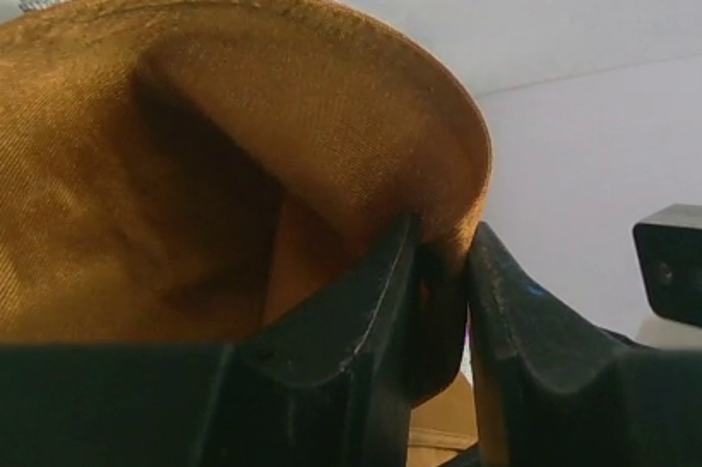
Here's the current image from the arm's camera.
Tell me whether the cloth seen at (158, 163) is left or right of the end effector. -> left
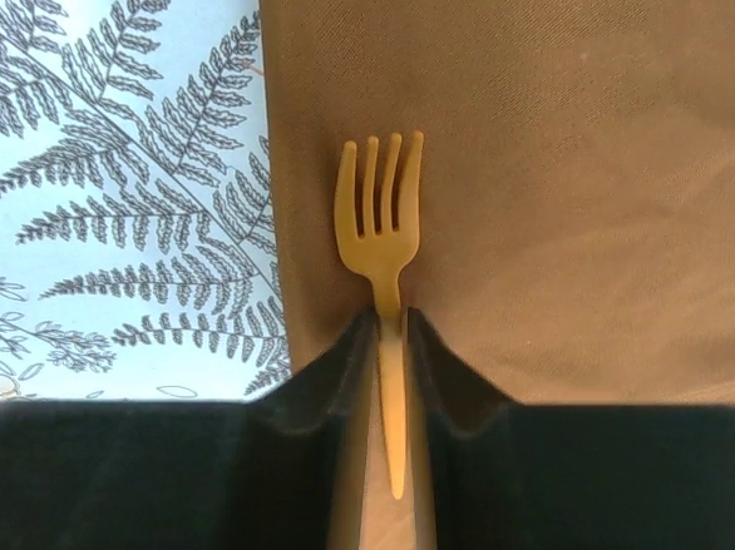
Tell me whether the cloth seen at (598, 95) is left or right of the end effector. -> right
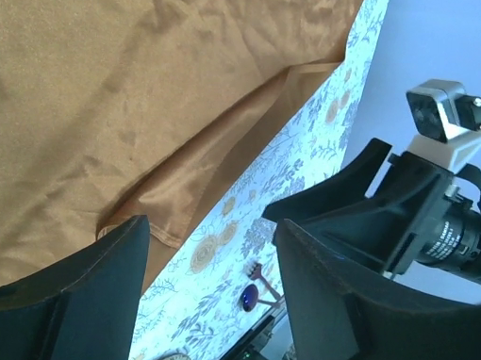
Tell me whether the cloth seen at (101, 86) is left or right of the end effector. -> left
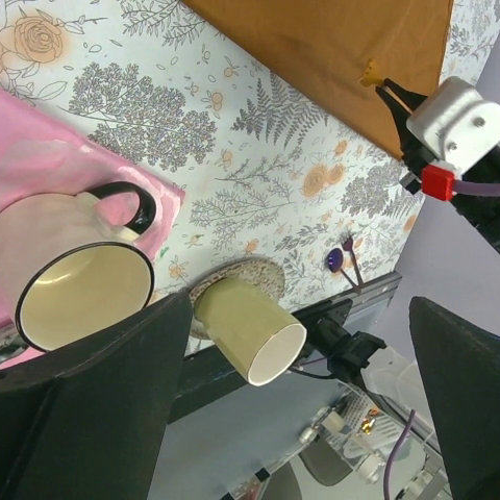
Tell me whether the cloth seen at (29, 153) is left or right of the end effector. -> left
